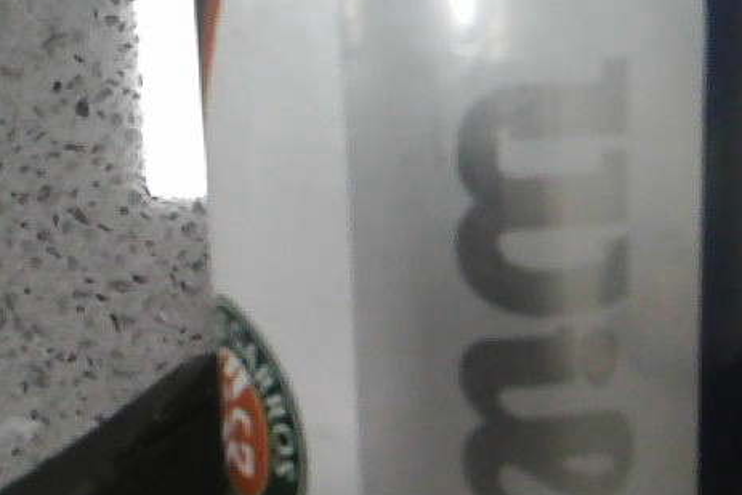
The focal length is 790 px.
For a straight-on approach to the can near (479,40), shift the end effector 0.003 m left and 0.058 m up.
